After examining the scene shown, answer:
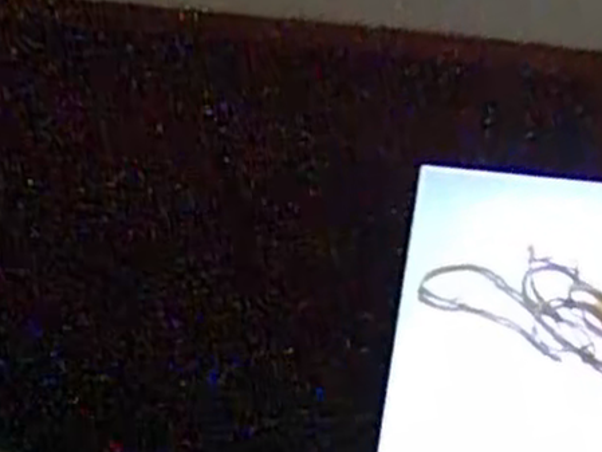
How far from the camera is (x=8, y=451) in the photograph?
43.3 centimetres

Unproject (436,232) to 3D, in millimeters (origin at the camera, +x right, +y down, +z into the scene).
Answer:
(87, 4, 666)

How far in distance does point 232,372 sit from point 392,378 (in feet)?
0.327

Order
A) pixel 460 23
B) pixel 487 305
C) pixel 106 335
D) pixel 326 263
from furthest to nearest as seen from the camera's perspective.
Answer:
pixel 460 23 → pixel 487 305 → pixel 326 263 → pixel 106 335

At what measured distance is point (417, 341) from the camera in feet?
1.704

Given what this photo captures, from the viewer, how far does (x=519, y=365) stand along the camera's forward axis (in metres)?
0.501

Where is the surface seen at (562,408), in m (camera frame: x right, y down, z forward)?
(0.121, 0.084, 0.476)

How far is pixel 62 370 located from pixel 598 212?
37.1cm

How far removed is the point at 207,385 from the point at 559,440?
0.158 m

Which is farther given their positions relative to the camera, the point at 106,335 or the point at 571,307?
the point at 571,307

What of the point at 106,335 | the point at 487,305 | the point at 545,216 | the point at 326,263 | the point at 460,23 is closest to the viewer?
the point at 106,335

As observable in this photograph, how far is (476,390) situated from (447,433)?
32 millimetres

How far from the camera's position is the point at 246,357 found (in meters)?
0.431

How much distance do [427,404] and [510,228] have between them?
0.703 ft

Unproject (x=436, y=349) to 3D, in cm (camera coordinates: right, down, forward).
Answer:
(6.7, 6.1, 51.2)

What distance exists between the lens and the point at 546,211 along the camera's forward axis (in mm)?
657

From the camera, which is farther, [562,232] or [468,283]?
[562,232]

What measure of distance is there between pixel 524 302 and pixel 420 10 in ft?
1.113

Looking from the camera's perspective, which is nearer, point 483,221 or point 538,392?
point 538,392

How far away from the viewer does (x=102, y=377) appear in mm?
420

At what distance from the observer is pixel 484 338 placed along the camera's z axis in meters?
0.517

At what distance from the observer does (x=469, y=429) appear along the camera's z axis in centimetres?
46.2

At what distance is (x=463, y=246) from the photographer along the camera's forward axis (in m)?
0.672
